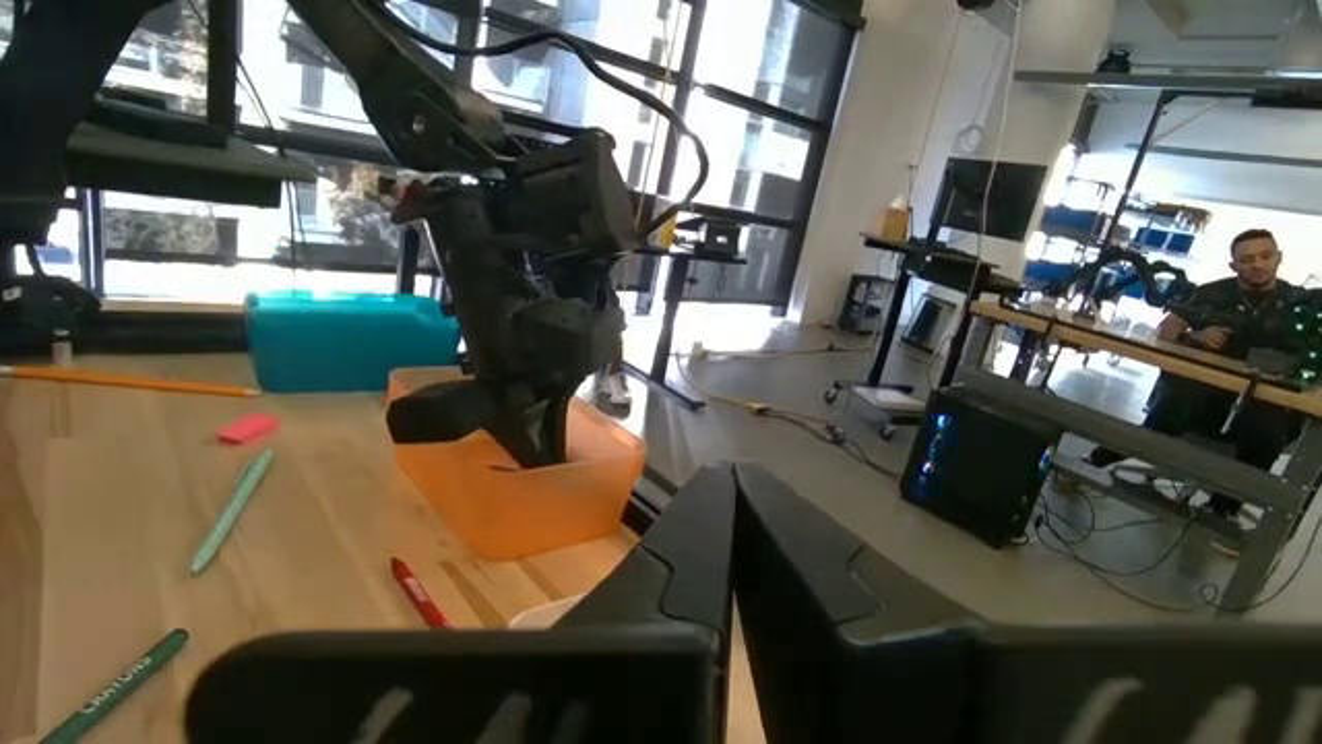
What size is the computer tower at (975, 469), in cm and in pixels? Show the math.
Physical size ~ 52.0 cm
Edges: (955, 523), (1001, 403)
Size in the image = sqrt((1001 - 955)**2 + (523 - 403)**2) = 129 px
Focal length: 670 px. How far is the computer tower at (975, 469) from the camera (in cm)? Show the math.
Depth = focal length * physical size / size in the image = 670 * 52.0 / 129 = 270.1 cm
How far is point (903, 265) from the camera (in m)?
3.553
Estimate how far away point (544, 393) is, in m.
0.464
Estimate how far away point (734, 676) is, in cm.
36.7
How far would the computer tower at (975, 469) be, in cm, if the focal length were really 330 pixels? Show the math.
Depth = focal length * physical size / size in the image = 330 * 52.0 / 129 = 133.0 cm
